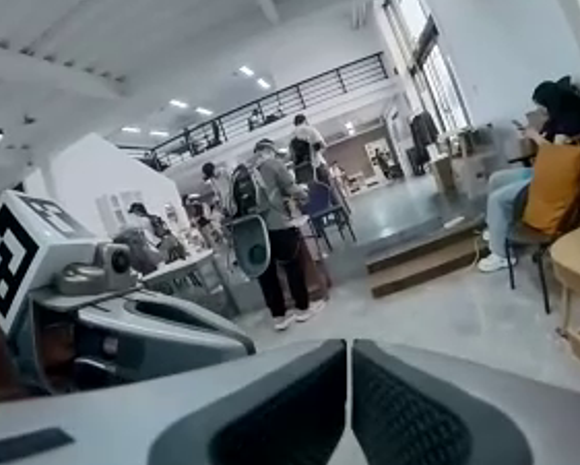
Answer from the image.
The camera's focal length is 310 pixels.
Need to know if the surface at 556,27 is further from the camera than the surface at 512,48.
no

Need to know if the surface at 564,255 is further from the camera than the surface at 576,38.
no

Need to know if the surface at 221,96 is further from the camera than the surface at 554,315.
yes

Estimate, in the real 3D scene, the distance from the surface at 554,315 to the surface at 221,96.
roughly 4.39 m

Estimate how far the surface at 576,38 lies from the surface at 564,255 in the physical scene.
roughly 1.63 m

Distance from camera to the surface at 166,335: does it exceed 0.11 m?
yes

